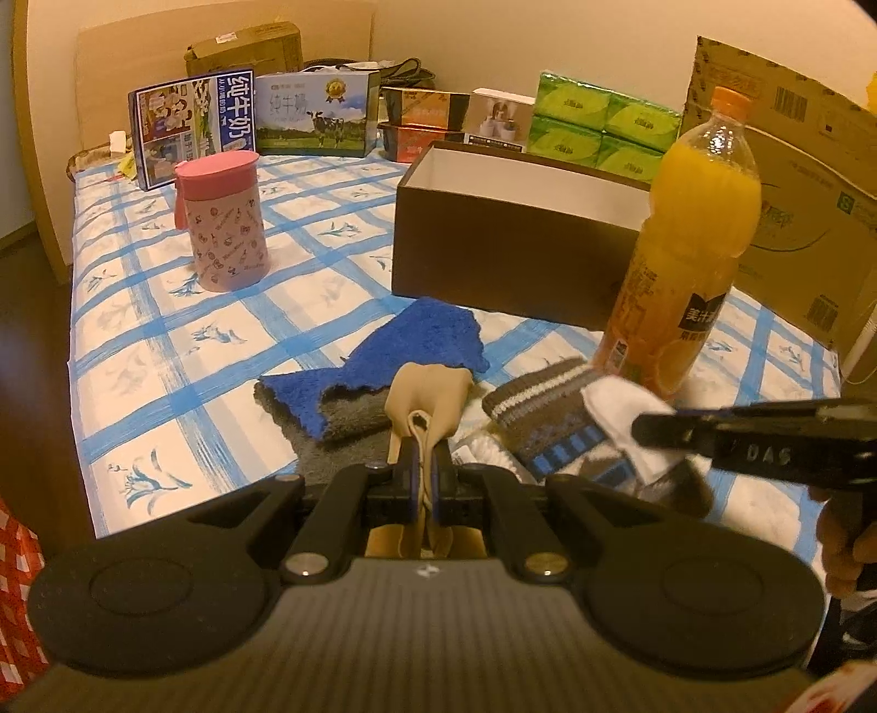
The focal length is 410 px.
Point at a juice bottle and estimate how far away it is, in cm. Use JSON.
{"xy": [705, 196], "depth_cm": 21.0}
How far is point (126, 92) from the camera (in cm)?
93.5
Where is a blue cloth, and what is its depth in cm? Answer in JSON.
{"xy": [431, 333], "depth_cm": 28.4}
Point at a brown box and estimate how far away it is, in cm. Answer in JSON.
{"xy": [266, 48], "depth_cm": 109.2}
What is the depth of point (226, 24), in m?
1.050
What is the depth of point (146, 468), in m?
0.230
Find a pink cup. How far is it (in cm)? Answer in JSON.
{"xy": [217, 189], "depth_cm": 33.7}
